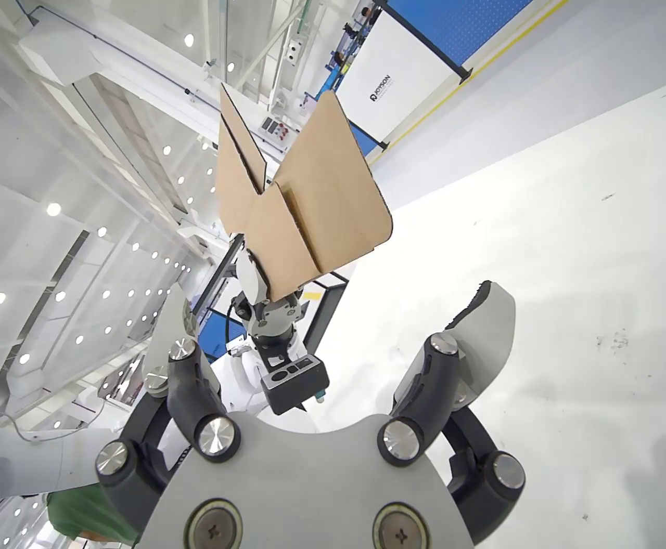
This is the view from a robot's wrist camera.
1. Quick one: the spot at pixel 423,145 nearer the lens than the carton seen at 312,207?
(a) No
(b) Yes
(a)
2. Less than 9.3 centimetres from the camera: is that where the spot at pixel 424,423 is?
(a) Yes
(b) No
(a)
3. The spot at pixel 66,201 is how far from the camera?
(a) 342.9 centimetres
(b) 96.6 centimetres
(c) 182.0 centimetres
(a)
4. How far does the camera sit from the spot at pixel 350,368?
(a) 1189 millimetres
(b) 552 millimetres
(b)
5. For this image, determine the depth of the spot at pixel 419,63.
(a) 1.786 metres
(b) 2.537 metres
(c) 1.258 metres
(b)
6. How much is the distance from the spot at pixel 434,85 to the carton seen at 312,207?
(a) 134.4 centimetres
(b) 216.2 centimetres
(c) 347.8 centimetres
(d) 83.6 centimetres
(c)
